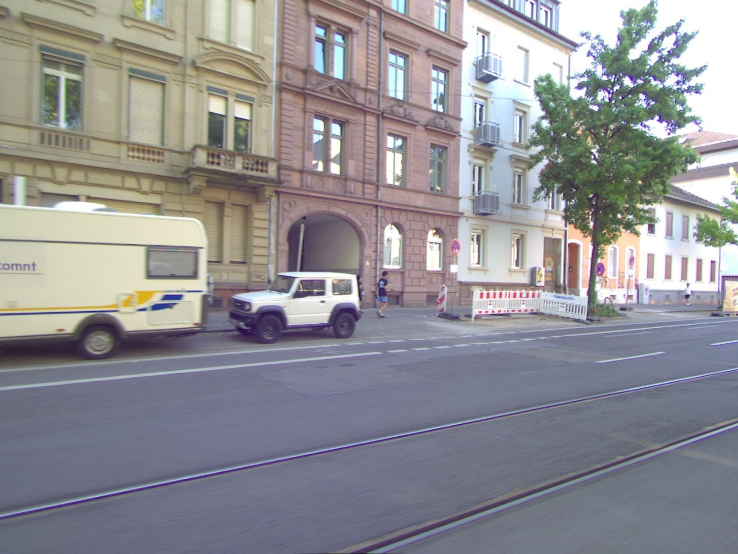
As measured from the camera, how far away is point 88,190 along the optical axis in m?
13.8

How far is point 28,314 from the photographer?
7.96 m

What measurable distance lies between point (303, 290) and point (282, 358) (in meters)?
4.10

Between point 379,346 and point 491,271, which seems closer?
point 379,346

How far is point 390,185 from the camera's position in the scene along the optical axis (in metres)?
20.7

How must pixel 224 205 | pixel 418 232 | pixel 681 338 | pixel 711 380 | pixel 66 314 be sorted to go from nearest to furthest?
pixel 711 380 < pixel 66 314 < pixel 681 338 < pixel 224 205 < pixel 418 232

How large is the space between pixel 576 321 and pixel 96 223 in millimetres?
17548

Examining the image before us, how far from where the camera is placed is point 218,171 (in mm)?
14894

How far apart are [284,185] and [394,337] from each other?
7.86 metres

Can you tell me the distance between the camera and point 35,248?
312 inches

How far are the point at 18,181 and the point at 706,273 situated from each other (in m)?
49.1

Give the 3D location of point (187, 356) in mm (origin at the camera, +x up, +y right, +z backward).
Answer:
(-1519, -3641, -8936)

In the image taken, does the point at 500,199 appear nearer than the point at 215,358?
No

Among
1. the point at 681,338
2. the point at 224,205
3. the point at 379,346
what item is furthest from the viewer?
the point at 224,205

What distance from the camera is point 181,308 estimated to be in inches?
371

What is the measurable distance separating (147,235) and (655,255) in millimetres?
37527

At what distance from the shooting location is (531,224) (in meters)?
26.6

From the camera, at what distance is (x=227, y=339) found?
11.2m

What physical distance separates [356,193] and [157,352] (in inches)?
468

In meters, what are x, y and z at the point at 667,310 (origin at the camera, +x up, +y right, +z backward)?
(-1.84, 16.69, -26.12)

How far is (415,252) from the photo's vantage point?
70.8 feet

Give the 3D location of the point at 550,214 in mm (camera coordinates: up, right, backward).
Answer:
(3579, 10866, -27665)

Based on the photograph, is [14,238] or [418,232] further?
[418,232]
